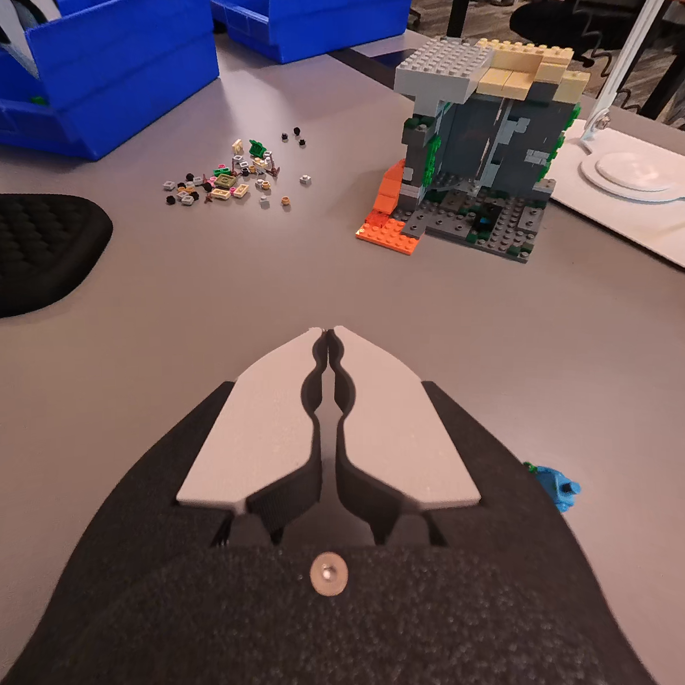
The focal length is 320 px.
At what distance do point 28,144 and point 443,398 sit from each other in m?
0.492

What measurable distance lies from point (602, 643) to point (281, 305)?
204 mm

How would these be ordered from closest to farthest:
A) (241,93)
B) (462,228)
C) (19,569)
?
(19,569), (462,228), (241,93)

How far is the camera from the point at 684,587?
13.4 cm

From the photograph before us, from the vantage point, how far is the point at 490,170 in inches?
11.27

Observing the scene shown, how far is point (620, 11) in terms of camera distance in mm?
1282

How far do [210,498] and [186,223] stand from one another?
0.891ft

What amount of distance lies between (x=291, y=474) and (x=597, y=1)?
6.662 ft

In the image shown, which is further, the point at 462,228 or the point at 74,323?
the point at 462,228

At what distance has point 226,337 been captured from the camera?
203mm

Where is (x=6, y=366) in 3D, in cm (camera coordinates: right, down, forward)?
(-20.8, 1.5, 18.6)

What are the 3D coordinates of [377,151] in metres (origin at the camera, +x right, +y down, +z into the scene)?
(0.036, -0.204, 0.348)

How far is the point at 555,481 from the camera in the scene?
14.4cm

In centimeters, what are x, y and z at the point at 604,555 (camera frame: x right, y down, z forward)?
(11.3, 9.3, 14.0)

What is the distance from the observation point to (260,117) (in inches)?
15.58

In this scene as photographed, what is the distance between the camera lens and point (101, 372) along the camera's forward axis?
0.186m

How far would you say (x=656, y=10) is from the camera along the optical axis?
10.82 inches

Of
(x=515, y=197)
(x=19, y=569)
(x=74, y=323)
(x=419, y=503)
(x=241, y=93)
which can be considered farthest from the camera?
(x=241, y=93)

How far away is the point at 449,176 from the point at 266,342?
0.231m

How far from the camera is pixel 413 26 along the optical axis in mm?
3250

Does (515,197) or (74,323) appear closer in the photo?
(74,323)

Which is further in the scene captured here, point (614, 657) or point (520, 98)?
point (520, 98)

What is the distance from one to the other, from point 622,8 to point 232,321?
195.6 cm
